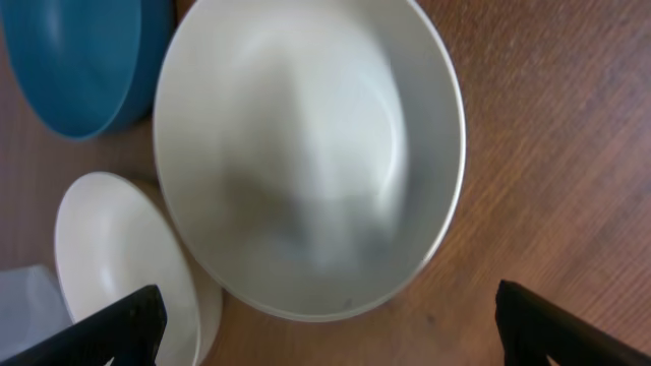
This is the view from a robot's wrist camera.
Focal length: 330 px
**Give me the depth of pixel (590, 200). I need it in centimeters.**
Roughly 16.1 cm

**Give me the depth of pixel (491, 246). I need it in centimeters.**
Roughly 18.5 cm

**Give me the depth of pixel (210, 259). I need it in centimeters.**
Roughly 22.8 cm

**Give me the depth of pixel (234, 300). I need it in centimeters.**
Roughly 28.7 cm

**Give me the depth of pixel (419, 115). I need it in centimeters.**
Roughly 19.2 cm

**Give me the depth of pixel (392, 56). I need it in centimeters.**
Roughly 19.4 cm

